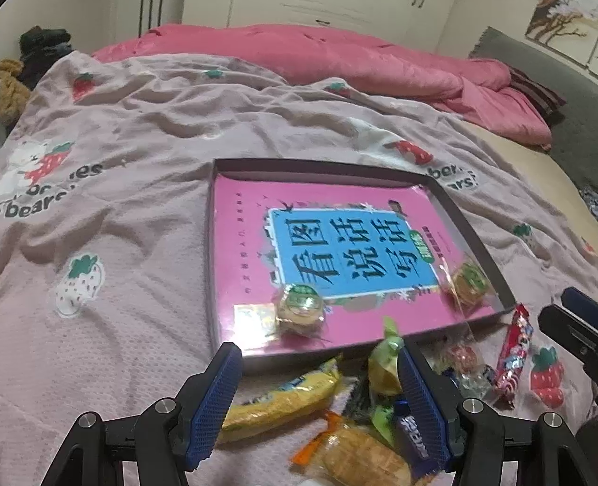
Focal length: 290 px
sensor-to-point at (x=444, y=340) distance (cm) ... 23.3
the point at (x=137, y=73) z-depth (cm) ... 42.1
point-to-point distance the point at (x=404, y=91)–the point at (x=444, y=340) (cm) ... 78.6
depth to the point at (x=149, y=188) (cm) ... 28.7
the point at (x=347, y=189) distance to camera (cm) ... 36.1
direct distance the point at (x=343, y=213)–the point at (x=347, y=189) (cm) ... 5.0
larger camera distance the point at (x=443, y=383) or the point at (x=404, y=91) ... point at (x=404, y=91)
